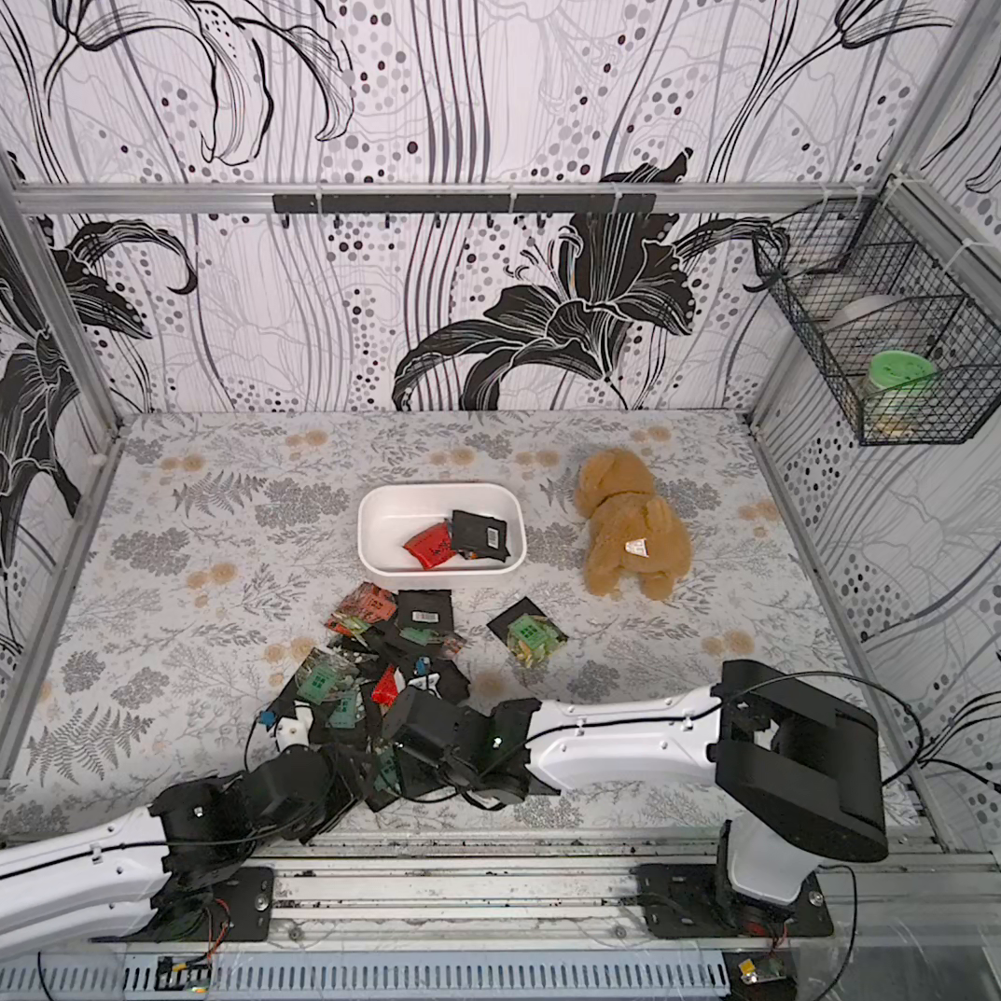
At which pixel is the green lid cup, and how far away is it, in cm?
(896, 389), 72.9 cm
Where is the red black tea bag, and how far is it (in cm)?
(367, 605), 96.8 cm
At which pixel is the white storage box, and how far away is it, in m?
(387, 515), 1.073 m
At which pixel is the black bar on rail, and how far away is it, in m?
(597, 204), 0.921 m
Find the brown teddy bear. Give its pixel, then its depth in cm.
(630, 530), 91.7 cm
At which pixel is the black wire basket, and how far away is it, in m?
(916, 341), 0.913 m
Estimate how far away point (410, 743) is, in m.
0.66
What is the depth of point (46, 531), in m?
1.07
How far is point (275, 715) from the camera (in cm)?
78.7
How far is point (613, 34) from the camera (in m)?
0.81
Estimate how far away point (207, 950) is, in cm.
72.1
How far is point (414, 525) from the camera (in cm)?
109.0
